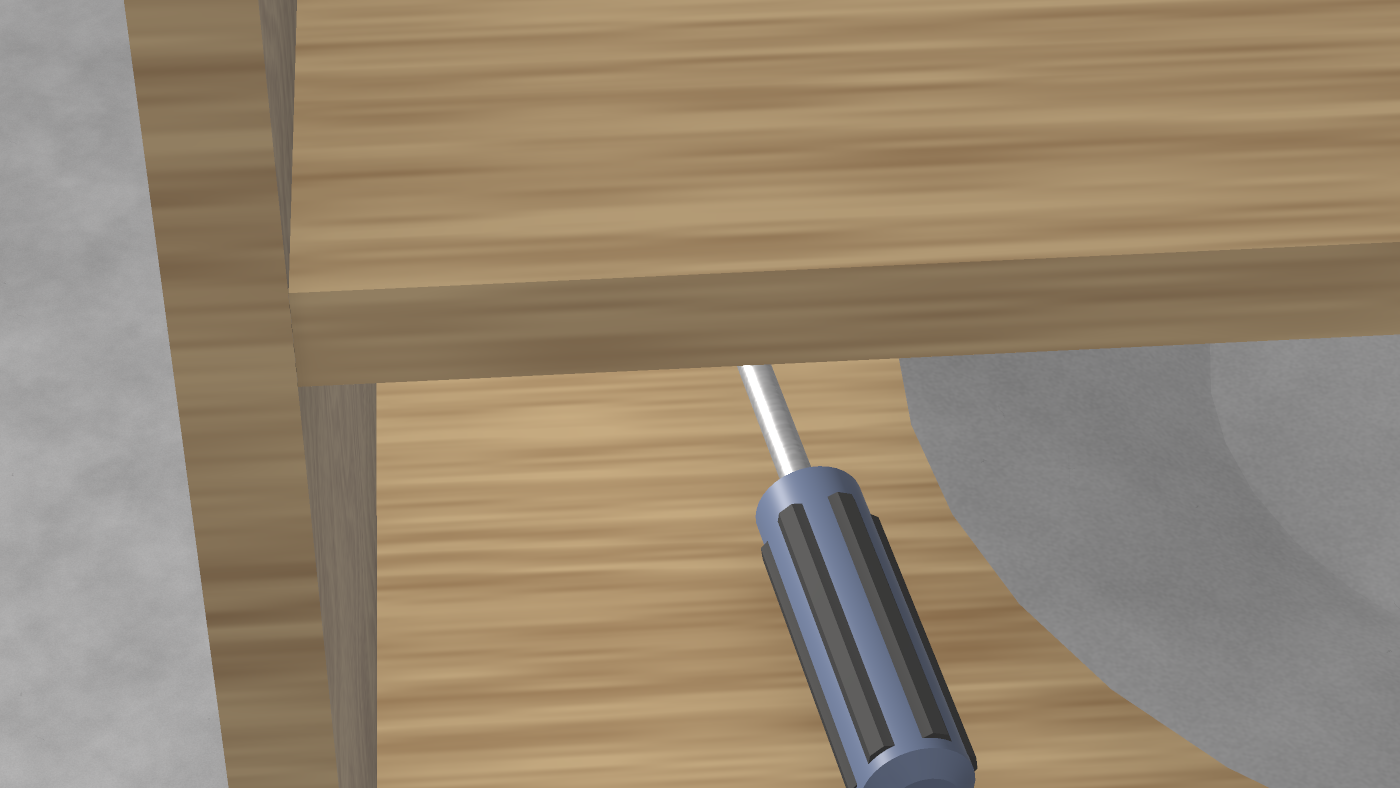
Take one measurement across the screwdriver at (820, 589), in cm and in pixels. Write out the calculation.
Physical span ≈ 1.9 cm
Opposite edges: (779, 605), (896, 561)
Span in the image = sqrt((896 - 779)^2 + (605 - 561)^2) = 125 px
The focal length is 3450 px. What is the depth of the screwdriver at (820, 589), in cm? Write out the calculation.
Distance from the camera = focal length * physical span / span in the image = 3450 * 1.9 / 125 = 52.4 cm
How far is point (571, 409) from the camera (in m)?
0.560
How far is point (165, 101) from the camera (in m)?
0.334
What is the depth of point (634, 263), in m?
0.355
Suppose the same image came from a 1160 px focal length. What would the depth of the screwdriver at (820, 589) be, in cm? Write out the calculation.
Distance from the camera = focal length * physical span / span in the image = 1160 * 1.9 / 125 = 17.6 cm
